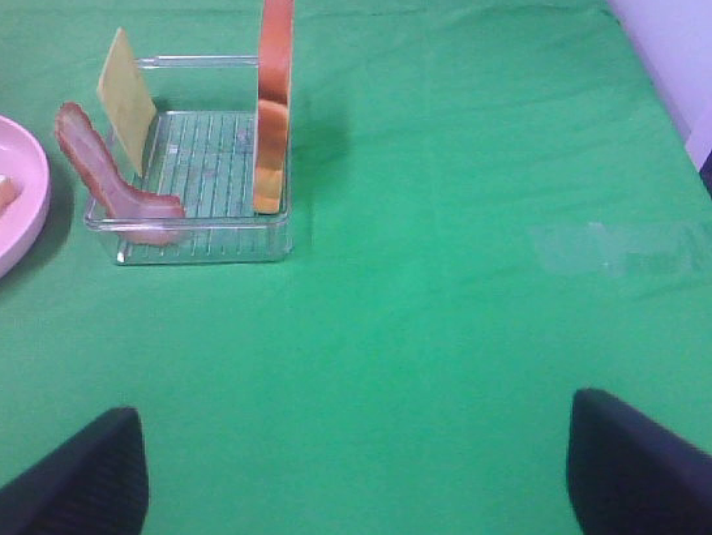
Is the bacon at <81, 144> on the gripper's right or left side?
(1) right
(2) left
(2) left
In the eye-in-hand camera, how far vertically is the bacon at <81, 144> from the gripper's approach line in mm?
Up: 2mm.
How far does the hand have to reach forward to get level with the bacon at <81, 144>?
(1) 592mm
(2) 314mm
(2) 314mm
